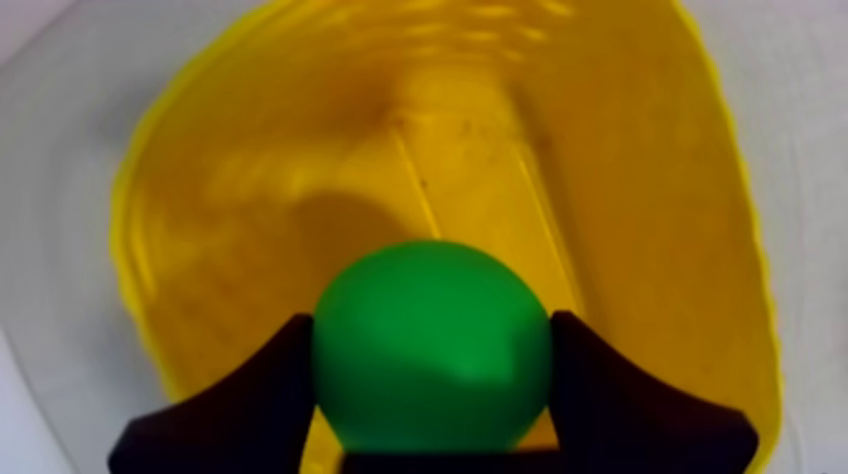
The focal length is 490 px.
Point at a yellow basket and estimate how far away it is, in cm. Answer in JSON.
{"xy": [501, 125], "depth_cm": 20.3}
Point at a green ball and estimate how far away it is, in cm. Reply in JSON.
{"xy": [430, 335], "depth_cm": 11.3}
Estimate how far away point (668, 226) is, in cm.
15.5
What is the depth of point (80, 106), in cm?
22.6
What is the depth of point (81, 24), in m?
0.217
